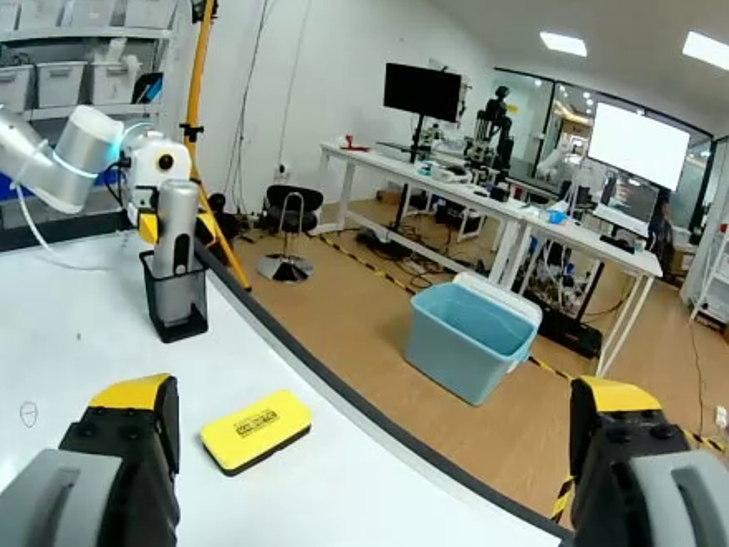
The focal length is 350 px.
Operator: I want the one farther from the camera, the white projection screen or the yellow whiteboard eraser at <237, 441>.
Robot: the white projection screen
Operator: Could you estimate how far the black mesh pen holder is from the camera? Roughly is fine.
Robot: about 0.37 m
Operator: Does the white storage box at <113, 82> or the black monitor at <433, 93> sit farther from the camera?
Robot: the black monitor
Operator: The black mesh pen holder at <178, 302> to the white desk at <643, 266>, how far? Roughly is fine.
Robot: about 1.76 m
